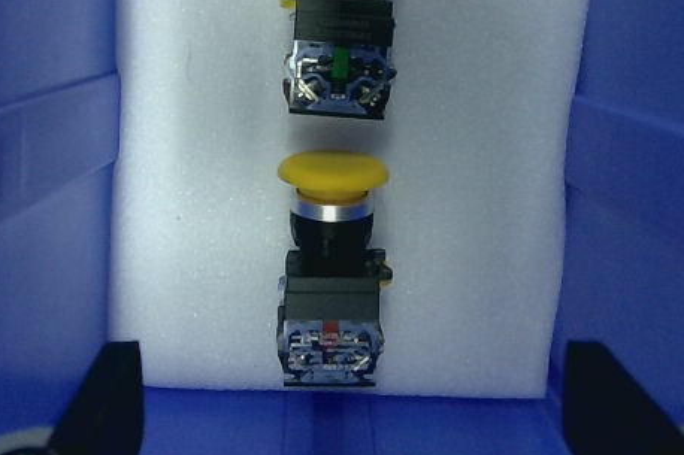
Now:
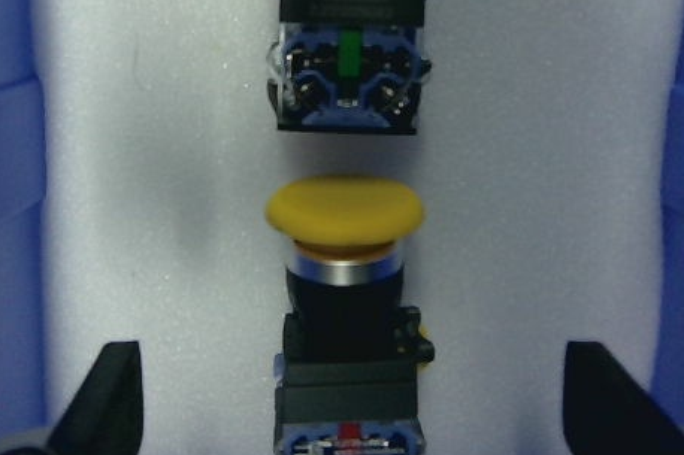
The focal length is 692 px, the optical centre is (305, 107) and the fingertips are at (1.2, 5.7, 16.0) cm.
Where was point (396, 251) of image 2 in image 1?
[368, 201]
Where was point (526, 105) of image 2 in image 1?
[467, 105]
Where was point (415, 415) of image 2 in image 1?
[377, 318]
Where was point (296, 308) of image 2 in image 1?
[296, 240]
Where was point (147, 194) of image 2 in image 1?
[191, 159]
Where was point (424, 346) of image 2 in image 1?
[385, 270]
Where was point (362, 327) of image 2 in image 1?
[342, 253]
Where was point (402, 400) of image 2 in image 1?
[368, 307]
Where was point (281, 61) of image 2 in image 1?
[294, 66]
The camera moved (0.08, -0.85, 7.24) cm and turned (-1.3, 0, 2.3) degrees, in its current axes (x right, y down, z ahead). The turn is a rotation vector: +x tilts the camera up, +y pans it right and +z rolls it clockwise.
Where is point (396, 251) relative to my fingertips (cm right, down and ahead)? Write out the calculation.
Match in image 1: (368, 201)
Lens distortion: small
Without the rotation = (368, 201) rotated by (1.3, 0, -2.3) degrees = (371, 182)
Parallax in y = 182 - 251 = -69 px
Pixels from centre = 182 - 107 = 75 px
Depth = (focal length · move down - pixels from centre · move ahead) / parallax = (692 · (-0.85) - 75 · 7.24) / (-69) = (-588.2 - 543) / (-69) = -1131.2 / (-69) = 16.4 cm
Right of the camera = (x - centre x) · depth / focal length = (396 - 305) · 16.4 / 692 = 2.2 cm
Down from the camera = (y - centre y) · depth / focal length = (251 - 107) · 16.4 / 692 = 3.4 cm
From the fingertips = (right, down, depth) - fingertips = (2.2, 3.4, 16.4) - (1.2, 5.7, 16.0) = (1.0, -2.3, 0.4) cm
Between the fingers? no
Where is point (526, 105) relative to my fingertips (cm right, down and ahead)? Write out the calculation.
Match in image 1: (467, 105)
Lens distortion: small
Without the rotation = (467, 105) rotated by (1.3, 0, -2.3) degrees = (467, 83)
Parallax in x = 467 - 526 = -59 px
Pixels from centre = 467 - 305 = 162 px
Depth = (focal length · move right - pixels from centre · move ahead) / parallax = (692 · 0.08 - 162 · 7.24) / (-59) = (55.36 - 1172.88) / (-59) = -1117.52 / (-59) = 18.9 cm
Right of the camera = (x - centre x) · depth / focal length = (526 - 305) · 18.9 / 692 = 6.0 cm
Down from the camera = (y - centre y) · depth / focal length = (105 - 107) · 18.9 / 692 = -0.1 cm
From the fingertips = (right, down, depth) - fingertips = (6.0, -0.1, 18.9) - (1.2, 5.7, 16.0) = (4.8, -5.8, 2.9) cm
Between the fingers? no
